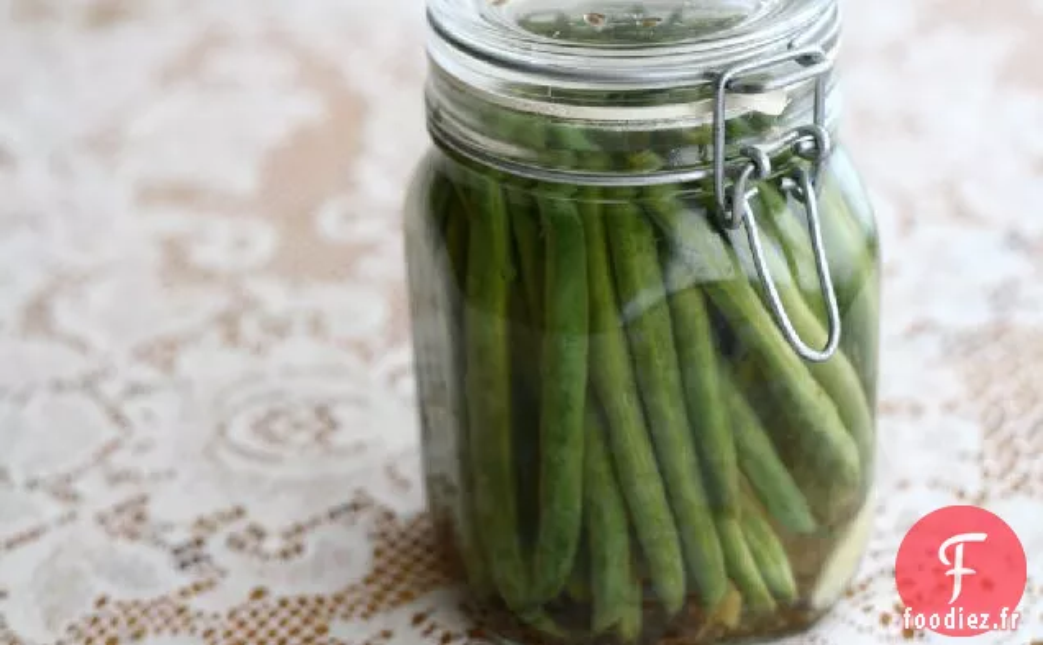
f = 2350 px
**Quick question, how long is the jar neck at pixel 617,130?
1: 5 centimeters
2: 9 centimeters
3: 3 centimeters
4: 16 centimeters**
2: 9 centimeters

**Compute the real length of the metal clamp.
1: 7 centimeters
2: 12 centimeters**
1: 7 centimeters

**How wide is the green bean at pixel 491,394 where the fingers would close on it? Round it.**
1 centimeter

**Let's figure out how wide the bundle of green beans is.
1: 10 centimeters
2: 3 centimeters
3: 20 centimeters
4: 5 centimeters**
1: 10 centimeters

